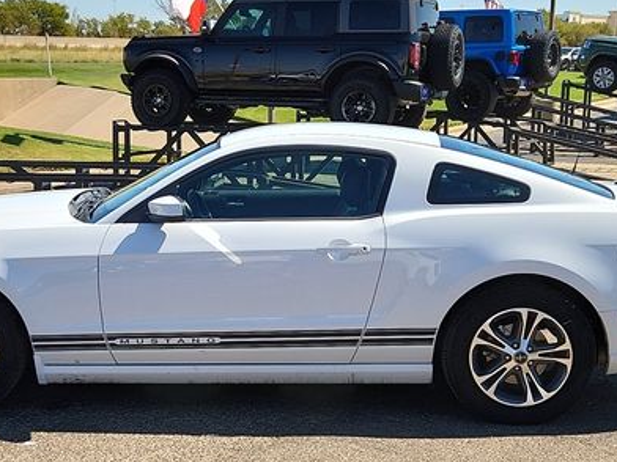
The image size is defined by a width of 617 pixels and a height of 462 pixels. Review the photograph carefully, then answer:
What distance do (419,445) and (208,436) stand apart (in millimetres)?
1027

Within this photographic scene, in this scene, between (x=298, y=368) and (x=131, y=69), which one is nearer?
(x=298, y=368)

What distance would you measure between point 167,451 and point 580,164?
1821cm

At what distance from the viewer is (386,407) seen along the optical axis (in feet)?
17.4

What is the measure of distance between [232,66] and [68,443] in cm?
906

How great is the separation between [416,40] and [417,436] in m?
8.63

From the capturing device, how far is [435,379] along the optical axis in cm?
536

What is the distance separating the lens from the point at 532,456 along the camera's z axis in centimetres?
468

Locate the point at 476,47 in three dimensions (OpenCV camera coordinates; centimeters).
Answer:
(292, -320, 1767)

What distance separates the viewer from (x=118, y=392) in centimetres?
547

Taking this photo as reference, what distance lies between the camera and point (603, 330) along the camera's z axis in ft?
16.7

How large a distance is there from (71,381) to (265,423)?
102 cm

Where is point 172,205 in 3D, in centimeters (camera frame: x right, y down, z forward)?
(-68, -13, 492)

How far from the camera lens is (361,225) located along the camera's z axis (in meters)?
5.02

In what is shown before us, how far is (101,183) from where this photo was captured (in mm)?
9944

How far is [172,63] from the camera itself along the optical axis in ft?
43.7

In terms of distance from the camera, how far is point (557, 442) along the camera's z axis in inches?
192

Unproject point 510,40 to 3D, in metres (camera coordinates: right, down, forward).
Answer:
(3.49, -3.30, 17.53)

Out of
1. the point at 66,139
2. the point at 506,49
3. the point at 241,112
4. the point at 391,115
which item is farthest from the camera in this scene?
the point at 241,112

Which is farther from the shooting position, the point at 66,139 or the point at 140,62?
the point at 66,139

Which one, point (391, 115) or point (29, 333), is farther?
point (391, 115)

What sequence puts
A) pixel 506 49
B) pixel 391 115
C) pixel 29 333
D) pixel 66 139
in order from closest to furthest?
pixel 29 333 < pixel 391 115 < pixel 506 49 < pixel 66 139

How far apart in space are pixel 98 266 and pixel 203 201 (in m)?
0.64
